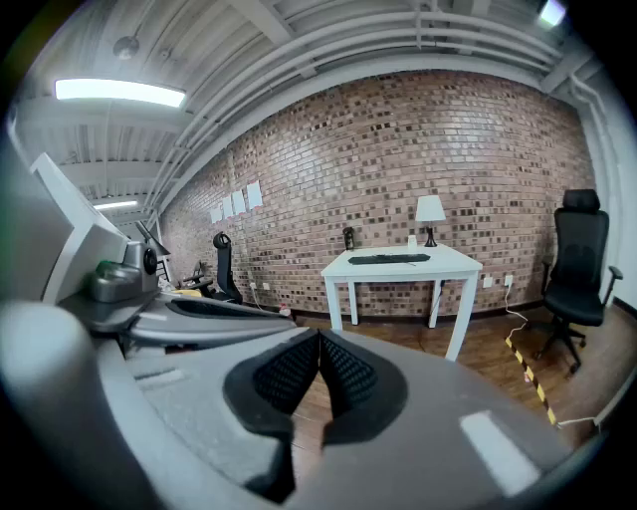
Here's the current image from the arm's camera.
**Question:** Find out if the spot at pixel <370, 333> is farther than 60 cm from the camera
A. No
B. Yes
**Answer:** B. Yes

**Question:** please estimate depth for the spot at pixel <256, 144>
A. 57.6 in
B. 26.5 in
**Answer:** A. 57.6 in

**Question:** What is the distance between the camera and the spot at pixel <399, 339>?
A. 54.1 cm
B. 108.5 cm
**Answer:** B. 108.5 cm

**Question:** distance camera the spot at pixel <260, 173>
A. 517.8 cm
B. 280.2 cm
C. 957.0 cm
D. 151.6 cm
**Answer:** D. 151.6 cm

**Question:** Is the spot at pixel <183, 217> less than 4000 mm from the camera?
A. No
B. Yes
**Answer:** B. Yes

